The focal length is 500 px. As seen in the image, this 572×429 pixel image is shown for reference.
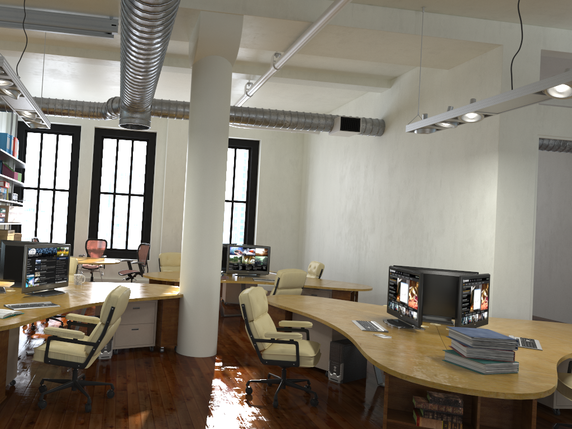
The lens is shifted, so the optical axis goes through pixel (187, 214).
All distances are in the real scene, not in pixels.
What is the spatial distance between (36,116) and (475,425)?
18.0 feet

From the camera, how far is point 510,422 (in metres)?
3.27

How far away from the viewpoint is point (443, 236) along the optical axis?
728cm

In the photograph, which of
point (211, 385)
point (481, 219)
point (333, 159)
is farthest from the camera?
point (333, 159)

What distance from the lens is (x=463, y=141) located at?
22.9 ft

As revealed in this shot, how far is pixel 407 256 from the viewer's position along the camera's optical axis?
8.16 metres

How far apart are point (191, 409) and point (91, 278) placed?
7.43 metres

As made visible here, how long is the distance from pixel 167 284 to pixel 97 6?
430 centimetres

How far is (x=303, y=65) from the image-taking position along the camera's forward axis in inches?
333

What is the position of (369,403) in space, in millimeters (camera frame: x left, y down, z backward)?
(-1748, 1806, -4746)

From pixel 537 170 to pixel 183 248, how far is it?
4.68 metres

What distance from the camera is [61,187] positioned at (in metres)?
18.4

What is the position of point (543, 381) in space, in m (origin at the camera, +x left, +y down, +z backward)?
(-2.26, 1.06, -3.14)

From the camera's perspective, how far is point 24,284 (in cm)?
522

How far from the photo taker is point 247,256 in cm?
889

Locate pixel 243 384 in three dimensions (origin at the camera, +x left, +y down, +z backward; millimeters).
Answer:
(-585, 1747, -5104)

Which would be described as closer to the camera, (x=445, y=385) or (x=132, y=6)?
(x=445, y=385)

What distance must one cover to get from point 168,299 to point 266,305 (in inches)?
60.9

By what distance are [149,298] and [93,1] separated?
3513 mm

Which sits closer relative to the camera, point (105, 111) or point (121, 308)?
point (121, 308)

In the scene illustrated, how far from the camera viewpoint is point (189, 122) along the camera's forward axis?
6289mm

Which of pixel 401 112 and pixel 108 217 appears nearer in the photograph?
pixel 401 112

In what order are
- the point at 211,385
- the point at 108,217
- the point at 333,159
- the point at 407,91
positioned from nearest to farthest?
the point at 211,385 < the point at 407,91 < the point at 333,159 < the point at 108,217
